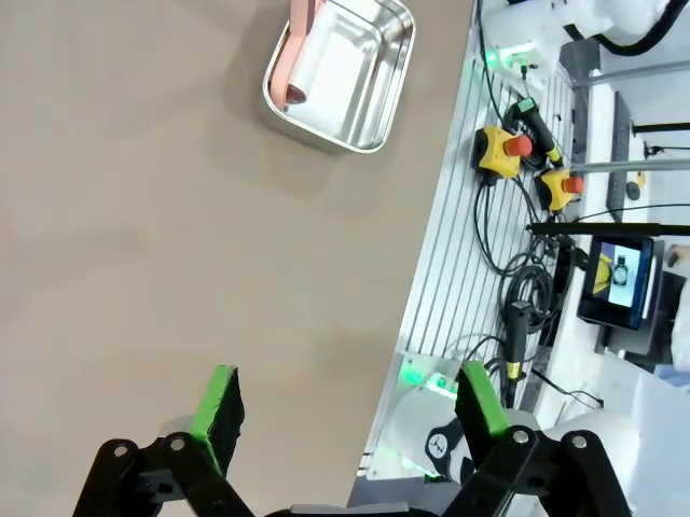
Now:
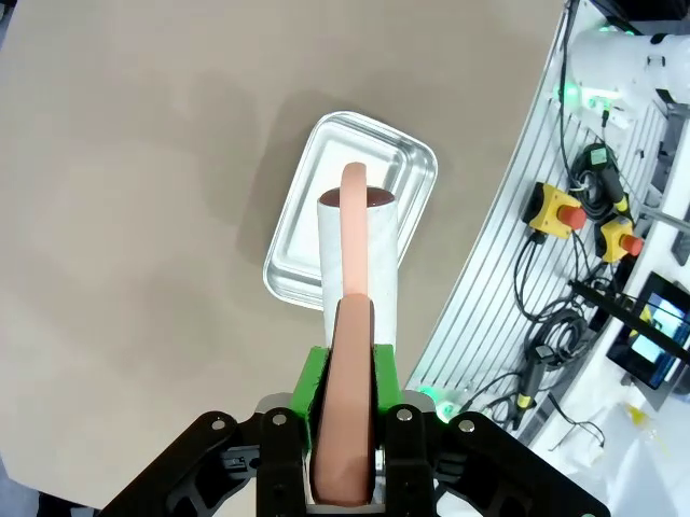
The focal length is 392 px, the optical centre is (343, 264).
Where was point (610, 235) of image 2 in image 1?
[552, 179]
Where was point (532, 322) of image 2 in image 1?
[501, 277]
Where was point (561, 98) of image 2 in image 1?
[483, 58]
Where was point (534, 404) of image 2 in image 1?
[523, 375]
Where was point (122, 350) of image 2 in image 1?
[57, 239]
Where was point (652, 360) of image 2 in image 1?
[626, 303]
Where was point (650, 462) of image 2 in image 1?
[660, 400]
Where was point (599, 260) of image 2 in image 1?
[547, 212]
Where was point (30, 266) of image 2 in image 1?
out of view
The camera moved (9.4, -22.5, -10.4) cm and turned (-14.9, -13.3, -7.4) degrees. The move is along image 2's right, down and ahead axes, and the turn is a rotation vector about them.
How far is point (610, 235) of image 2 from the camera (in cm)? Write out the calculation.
Match in image 1: (552, 179)
Lens distortion: too large to triangulate
Estimated depth ≈ 67.1 cm
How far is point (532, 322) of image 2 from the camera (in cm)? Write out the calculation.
Match in image 1: (501, 277)
Lens distortion: too large to triangulate
Estimated depth ≈ 75.2 cm
